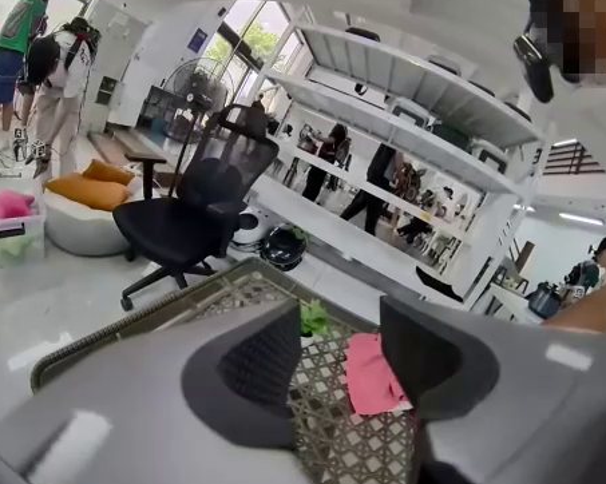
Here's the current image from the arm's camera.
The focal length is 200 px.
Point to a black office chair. x=194, y=217
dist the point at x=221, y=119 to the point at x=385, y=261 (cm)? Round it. 140 centimeters
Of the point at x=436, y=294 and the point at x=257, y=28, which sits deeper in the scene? the point at x=257, y=28
